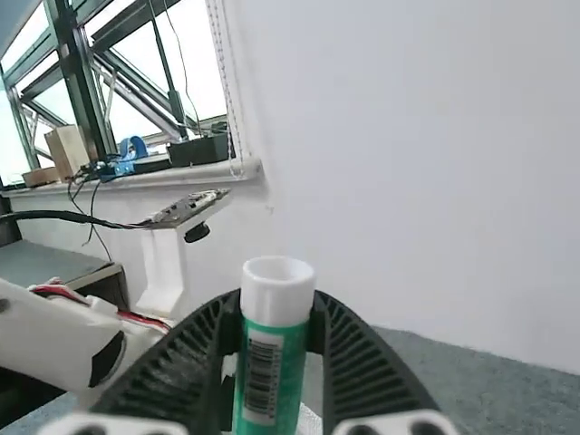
The nearer to the camera, of the surface at (92, 254) and the surface at (516, 363), is the surface at (516, 363).
Between the surface at (536, 362) and the surface at (555, 75), the lens is nearest to the surface at (555, 75).
The Euclidean distance from the surface at (555, 75) to the surface at (256, 236) measures 57.9 cm.
